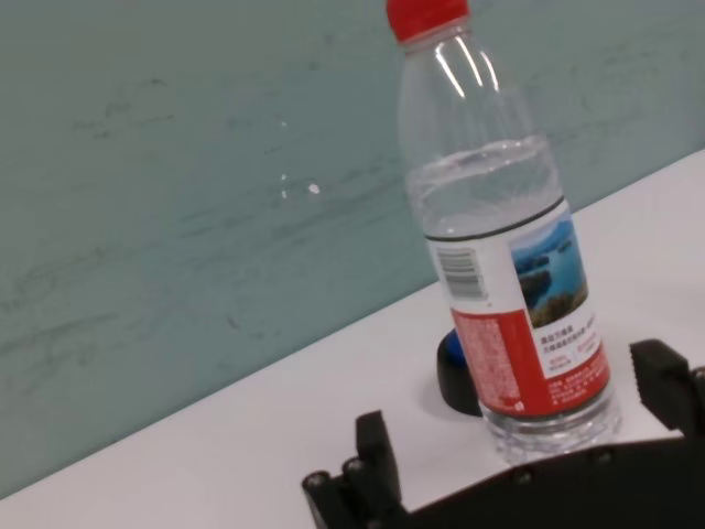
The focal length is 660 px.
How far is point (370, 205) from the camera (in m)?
0.583
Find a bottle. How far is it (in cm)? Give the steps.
Position in the image: (490, 208)
Edge pixels: (428, 244), (564, 198)
Apparent size = √((564 - 428)² + (244 - 198)²) = 144 px
True size ≈ 6.1 cm
Distance from the camera = focal length · true size / apparent size = 660 · 6.1 / 144 = 28.0 cm
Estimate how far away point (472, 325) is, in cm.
29.9
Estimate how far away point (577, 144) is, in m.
0.667
